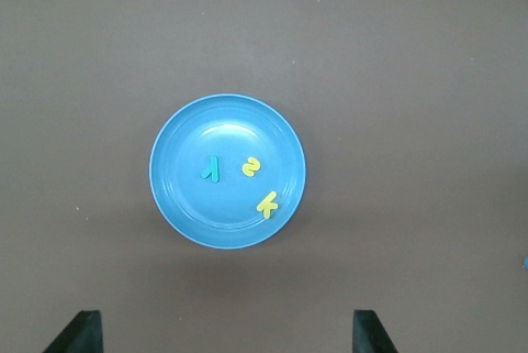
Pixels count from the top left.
The blue plate near <226, 158>: nearer than 90cm to the end effector's fingertips? Answer yes or no.
yes
